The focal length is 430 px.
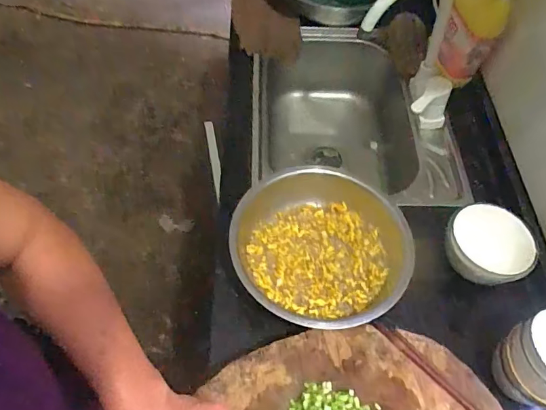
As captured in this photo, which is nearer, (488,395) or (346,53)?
(488,395)

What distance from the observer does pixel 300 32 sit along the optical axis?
3.393 ft

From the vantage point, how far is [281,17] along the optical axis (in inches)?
39.88

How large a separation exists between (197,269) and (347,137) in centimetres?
74.6

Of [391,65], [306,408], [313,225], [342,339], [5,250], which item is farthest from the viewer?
[391,65]

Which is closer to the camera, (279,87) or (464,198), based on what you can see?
(464,198)

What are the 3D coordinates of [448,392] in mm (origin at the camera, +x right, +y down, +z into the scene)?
(227, 242, 557)

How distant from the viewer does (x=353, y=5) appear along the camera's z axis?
94.3cm

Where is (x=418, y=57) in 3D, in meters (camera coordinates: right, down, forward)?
(0.342, -0.347, 1.023)

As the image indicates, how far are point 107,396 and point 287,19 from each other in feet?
2.973

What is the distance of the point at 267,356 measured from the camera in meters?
0.563

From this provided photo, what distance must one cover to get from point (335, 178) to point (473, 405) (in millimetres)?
393

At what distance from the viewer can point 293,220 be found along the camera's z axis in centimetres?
74.8

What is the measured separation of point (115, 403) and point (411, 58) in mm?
961

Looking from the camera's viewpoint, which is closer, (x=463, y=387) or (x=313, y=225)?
(x=463, y=387)

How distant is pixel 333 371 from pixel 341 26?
30.54 inches

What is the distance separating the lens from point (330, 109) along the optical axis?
1.213m

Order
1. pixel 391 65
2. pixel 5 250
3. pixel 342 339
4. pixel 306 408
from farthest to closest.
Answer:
pixel 391 65
pixel 342 339
pixel 306 408
pixel 5 250

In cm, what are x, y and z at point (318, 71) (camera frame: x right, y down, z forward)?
(12.1, -35.4, 115.1)

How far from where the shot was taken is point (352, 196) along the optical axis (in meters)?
0.765

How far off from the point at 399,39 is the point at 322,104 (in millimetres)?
277

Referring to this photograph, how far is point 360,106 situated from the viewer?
1.199 metres

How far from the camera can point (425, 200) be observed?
2.687ft
